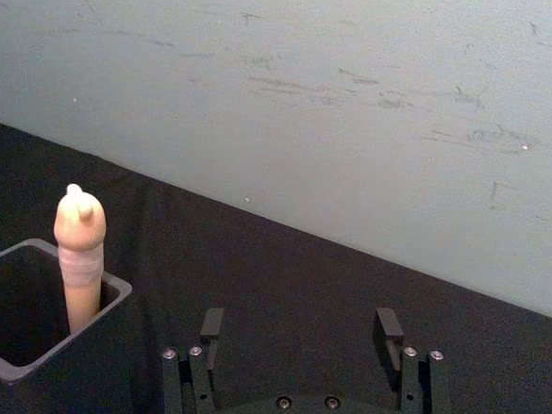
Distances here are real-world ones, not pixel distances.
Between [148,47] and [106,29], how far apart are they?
66 mm

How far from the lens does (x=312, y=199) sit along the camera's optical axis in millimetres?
427

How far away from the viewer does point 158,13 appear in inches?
16.25

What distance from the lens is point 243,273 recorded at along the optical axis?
0.363 metres

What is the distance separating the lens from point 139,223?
41.2 centimetres

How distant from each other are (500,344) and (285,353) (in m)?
0.186

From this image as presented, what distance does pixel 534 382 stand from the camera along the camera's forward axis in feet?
0.936

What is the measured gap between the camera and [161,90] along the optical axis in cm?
45.6

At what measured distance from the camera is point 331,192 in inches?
16.27

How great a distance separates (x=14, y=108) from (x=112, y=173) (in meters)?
0.245

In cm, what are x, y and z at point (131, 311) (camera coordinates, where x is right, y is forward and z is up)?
(-12.0, 31.1, -8.7)

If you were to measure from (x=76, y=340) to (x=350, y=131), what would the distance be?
1.015ft

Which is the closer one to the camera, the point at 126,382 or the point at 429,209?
the point at 126,382

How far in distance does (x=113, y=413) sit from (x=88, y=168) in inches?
16.28

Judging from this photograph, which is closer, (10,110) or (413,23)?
(413,23)

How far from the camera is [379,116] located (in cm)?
35.6

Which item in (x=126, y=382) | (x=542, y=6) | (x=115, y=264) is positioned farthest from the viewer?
(x=115, y=264)

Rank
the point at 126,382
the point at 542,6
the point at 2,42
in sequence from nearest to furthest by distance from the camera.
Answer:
the point at 126,382 → the point at 542,6 → the point at 2,42

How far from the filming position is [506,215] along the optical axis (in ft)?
1.125

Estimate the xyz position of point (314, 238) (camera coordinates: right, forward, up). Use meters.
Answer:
(0.044, 0.421, -0.035)

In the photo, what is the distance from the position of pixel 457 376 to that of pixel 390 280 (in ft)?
0.347

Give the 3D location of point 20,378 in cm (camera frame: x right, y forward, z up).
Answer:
(-7.9, 11.6, -5.3)

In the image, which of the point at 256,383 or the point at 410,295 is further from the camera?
the point at 410,295
